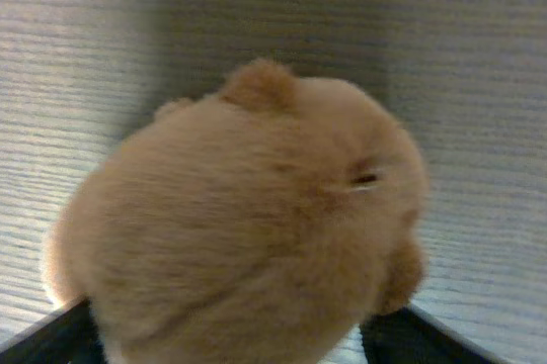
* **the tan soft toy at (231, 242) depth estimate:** 0.077 metres
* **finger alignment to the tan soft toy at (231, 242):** Left: 0.001 metres; up: 0.026 metres
